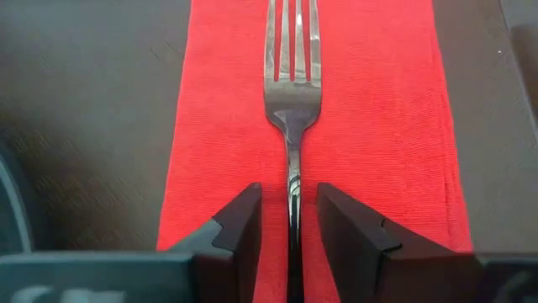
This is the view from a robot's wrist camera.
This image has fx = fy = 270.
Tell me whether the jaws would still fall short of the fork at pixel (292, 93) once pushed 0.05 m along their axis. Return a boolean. false
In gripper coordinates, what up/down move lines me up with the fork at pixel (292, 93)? up by 1.5 in
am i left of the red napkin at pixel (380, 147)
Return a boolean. true
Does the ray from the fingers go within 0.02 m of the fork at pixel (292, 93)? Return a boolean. false
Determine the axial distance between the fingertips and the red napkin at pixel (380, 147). 0.3 in
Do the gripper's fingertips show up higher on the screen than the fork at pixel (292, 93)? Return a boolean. false
